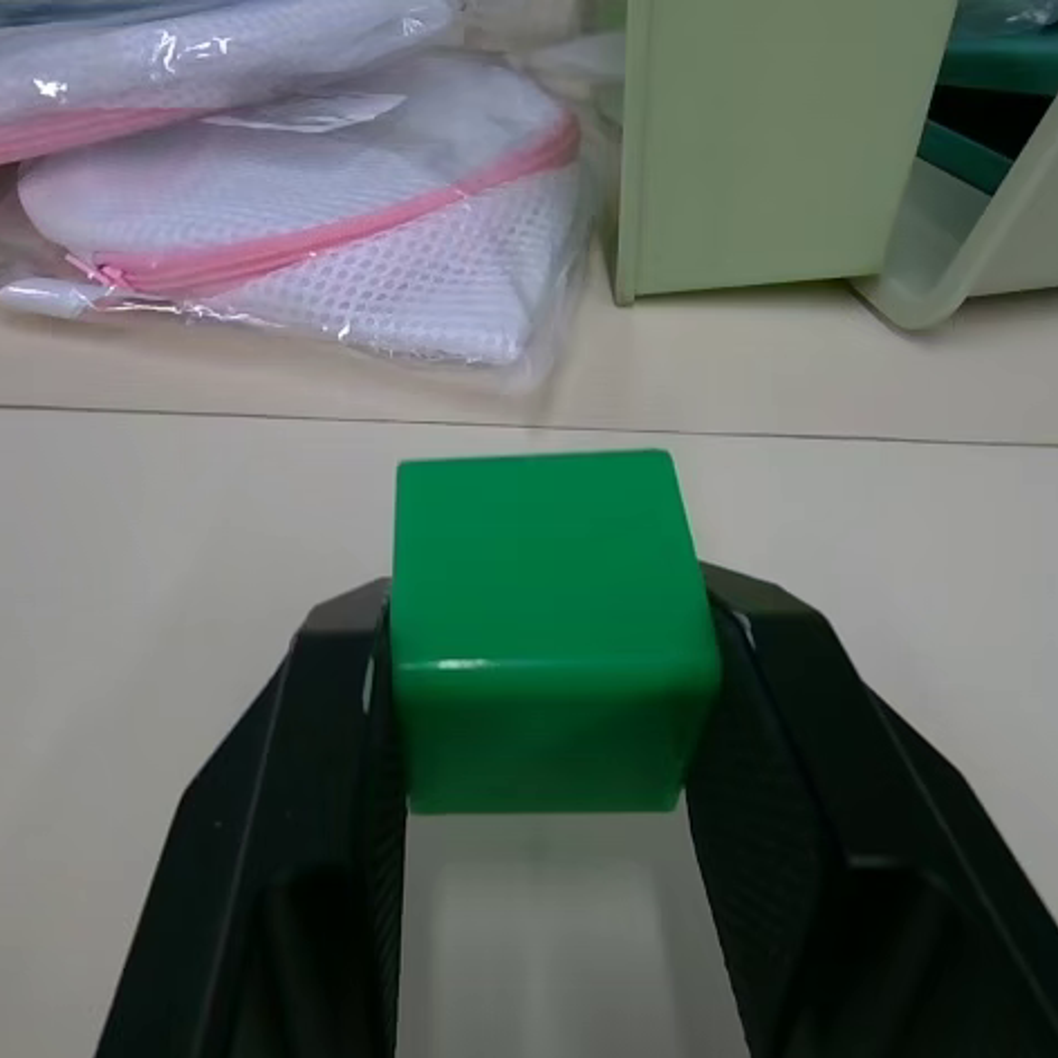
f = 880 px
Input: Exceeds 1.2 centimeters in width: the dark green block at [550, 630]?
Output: Yep
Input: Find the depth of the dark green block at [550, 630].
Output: 7 centimeters
